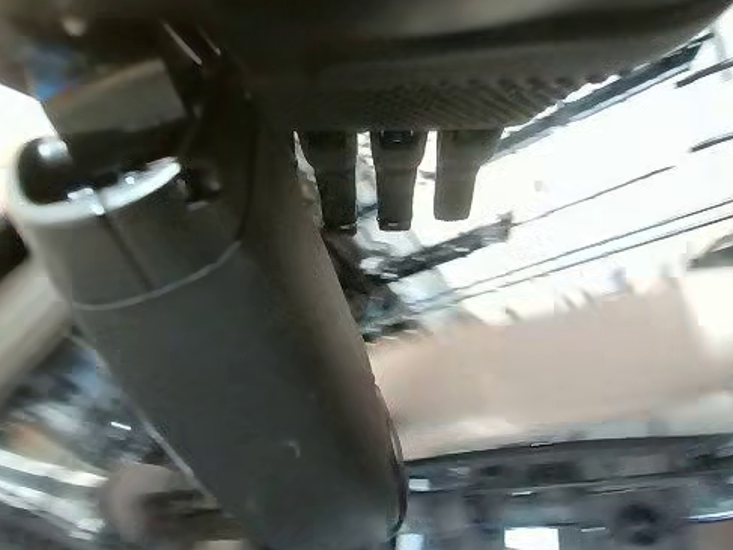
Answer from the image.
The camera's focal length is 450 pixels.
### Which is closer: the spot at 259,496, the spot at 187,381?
Of the spot at 259,496 and the spot at 187,381, the lower depth value goes to the spot at 187,381.

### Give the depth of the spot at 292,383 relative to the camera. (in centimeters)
The spot at 292,383 sits 6.9 cm from the camera.

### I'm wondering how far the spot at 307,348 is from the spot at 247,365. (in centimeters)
Taking depth into account, the spot at 247,365 and the spot at 307,348 are 0.9 cm apart.

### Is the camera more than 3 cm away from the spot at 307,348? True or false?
True

